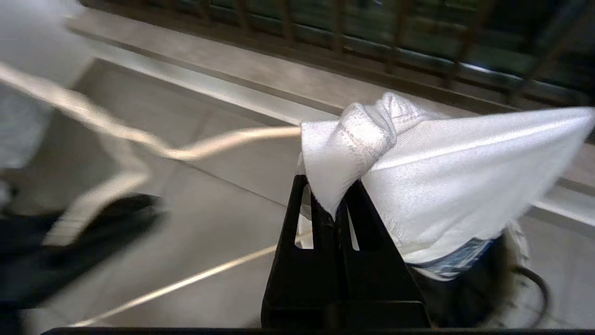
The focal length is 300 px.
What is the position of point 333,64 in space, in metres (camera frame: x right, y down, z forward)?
(0.086, -0.253, 0.748)

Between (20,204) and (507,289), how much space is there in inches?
59.74

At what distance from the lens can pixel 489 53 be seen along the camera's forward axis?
56.9 centimetres

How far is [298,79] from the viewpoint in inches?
31.29

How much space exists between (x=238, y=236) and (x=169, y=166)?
1.232ft

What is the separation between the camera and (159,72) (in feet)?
3.750

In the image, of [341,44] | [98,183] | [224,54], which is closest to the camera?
[341,44]

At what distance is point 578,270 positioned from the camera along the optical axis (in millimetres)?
771

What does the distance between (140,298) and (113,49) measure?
0.907 metres

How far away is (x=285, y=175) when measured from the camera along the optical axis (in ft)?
3.295

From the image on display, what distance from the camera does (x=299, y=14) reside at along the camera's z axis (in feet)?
2.263

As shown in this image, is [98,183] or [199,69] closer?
[199,69]

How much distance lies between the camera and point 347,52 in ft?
2.409

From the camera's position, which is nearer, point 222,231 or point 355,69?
point 355,69

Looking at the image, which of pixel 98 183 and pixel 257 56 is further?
pixel 98 183

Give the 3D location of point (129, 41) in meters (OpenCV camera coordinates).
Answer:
(-0.543, -0.403, 0.966)

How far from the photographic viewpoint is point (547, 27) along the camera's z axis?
0.481 m

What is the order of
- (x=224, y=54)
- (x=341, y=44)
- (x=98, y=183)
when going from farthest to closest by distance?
(x=98, y=183)
(x=224, y=54)
(x=341, y=44)

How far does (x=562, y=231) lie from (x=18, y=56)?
1753 millimetres

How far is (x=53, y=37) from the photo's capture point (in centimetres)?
107.7

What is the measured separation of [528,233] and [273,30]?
0.877 m

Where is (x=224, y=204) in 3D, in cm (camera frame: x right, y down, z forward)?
(-24.5, 12.3, 100.1)

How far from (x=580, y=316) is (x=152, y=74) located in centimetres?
151.7
